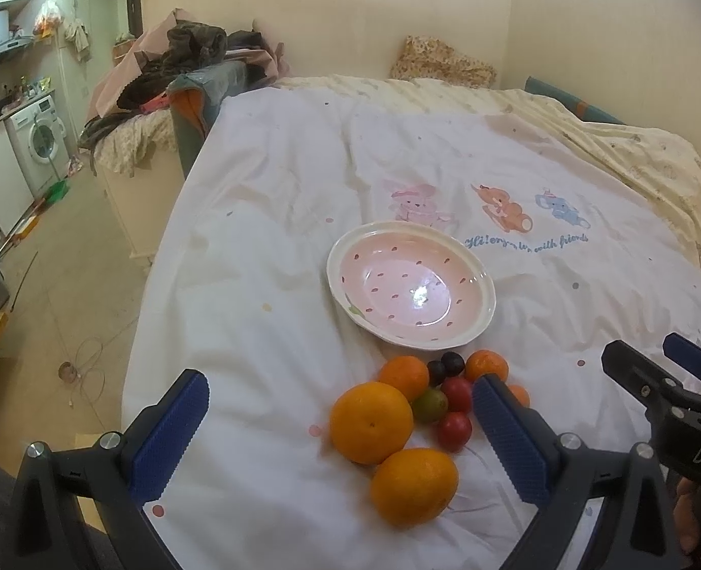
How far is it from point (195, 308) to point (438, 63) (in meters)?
1.749

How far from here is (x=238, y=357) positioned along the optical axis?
0.254 m

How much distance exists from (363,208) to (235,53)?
0.776 meters

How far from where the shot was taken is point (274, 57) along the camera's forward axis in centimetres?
108.0

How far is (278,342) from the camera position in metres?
0.275

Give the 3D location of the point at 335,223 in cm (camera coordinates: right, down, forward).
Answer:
(-2.1, -8.4, 42.2)

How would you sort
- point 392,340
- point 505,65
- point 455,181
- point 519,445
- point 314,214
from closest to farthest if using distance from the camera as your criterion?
point 519,445 → point 392,340 → point 314,214 → point 455,181 → point 505,65

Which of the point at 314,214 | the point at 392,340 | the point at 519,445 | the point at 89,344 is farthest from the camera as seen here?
the point at 89,344

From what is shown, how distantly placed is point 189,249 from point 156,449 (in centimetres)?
34.9

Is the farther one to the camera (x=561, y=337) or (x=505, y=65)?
(x=505, y=65)

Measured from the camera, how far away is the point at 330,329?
30.3cm

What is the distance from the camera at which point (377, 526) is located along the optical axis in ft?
0.572

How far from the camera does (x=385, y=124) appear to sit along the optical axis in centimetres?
72.5

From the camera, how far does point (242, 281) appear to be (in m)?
0.316

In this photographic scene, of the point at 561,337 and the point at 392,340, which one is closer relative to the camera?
the point at 392,340

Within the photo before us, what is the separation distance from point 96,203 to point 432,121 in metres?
1.861

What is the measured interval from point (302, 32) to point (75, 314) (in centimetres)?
165.5

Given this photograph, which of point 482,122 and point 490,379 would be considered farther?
point 482,122

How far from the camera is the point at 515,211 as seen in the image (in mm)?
505

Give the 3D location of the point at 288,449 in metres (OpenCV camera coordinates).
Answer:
(-0.046, 0.124, 0.211)

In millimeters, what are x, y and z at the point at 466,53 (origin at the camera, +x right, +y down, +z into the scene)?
(702, -1363, 1386)

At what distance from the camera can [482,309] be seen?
0.333m

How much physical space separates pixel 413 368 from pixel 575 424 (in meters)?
0.177
